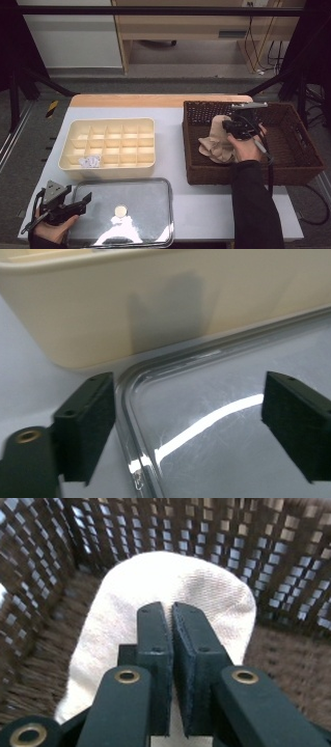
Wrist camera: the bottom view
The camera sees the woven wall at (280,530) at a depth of 193 millimeters.
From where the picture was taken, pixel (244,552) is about 218 millimeters away.
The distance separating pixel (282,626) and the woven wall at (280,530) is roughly 96 millimeters.
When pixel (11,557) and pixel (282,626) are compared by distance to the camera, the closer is pixel (11,557).
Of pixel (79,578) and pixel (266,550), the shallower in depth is pixel (266,550).
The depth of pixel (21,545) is 184 millimeters.
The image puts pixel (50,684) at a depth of 225 millimeters.
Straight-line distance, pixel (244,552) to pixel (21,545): 151 millimeters.
